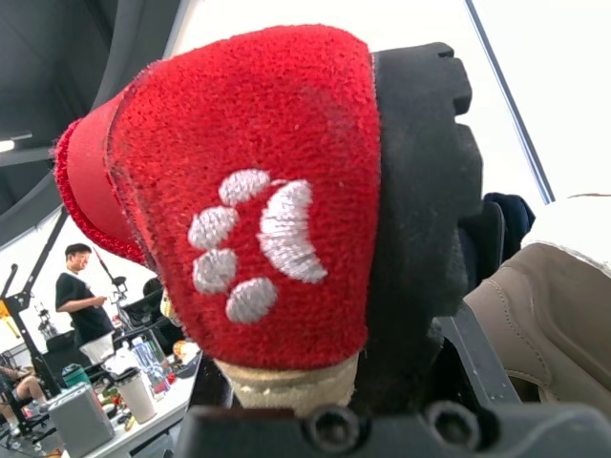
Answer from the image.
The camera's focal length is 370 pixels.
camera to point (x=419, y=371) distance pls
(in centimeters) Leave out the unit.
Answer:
7.0
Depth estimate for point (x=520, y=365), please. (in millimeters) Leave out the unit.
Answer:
165
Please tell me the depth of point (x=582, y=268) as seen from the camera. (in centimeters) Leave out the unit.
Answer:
16.2
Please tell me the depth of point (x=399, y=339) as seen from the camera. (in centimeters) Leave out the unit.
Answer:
6.8
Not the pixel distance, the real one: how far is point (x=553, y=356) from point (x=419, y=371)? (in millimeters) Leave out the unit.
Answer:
126
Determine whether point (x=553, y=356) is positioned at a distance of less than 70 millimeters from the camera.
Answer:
No
